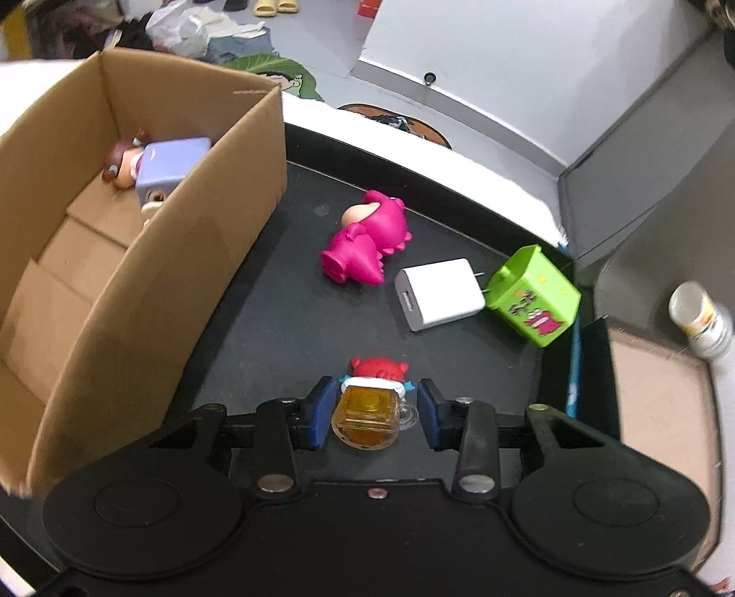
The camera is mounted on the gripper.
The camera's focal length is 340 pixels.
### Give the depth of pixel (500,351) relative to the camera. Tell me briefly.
I'd say 0.236 m.

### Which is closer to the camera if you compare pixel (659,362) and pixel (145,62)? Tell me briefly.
Looks like pixel (145,62).

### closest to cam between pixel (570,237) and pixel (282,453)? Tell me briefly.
I'd say pixel (282,453).

